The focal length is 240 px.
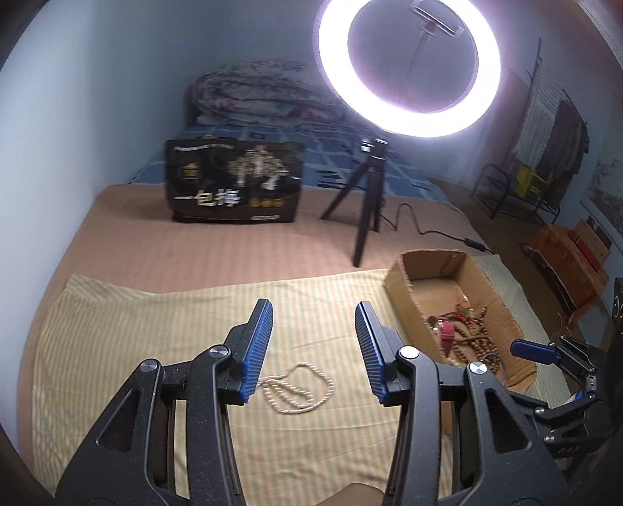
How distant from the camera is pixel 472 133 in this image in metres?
1.57

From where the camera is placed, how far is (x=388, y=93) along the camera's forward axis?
268 mm

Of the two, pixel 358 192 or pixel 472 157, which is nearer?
pixel 358 192

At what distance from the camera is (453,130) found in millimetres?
278

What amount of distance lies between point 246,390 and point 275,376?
18.8cm

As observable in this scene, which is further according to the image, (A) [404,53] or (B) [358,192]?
(B) [358,192]

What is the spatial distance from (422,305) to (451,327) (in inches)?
3.53

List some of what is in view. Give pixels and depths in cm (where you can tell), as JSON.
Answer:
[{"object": "black printed bag", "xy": [234, 183], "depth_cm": 37.3}, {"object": "striped yellow cloth", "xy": [156, 331], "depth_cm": 23.1}, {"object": "black tripod", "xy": [368, 195], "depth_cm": 36.1}, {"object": "white pearl necklace", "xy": [298, 389]}]

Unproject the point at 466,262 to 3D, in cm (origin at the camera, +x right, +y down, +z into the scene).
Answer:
(27.5, 2.9, 36.3)

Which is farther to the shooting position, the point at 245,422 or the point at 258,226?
the point at 258,226

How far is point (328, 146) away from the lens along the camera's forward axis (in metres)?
0.88

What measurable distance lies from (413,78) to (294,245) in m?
0.32

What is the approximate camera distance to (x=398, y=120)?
0.29 meters

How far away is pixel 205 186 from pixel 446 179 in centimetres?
211.6

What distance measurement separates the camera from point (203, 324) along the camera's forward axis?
0.846 feet

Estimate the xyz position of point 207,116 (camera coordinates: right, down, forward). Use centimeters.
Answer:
(-45.6, -56.6, 86.6)

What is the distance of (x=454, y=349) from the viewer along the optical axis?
27.7 cm

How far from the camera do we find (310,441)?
7.12 inches
